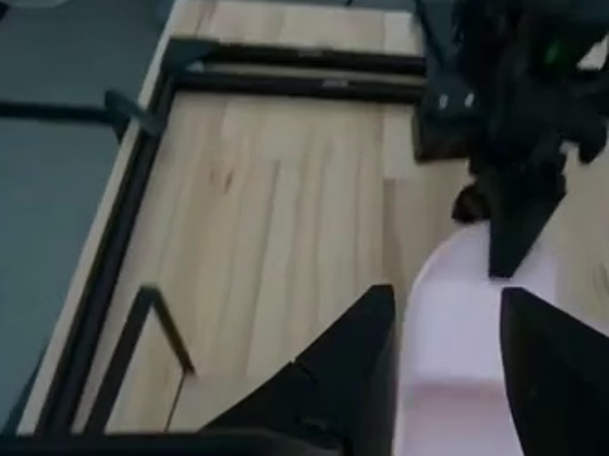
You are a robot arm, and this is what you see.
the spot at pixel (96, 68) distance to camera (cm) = 215.1
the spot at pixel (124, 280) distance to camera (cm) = 59.8
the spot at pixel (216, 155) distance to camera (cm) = 68.6
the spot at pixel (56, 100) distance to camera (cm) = 206.7
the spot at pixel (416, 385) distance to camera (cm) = 33.0
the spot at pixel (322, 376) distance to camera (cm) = 7.1
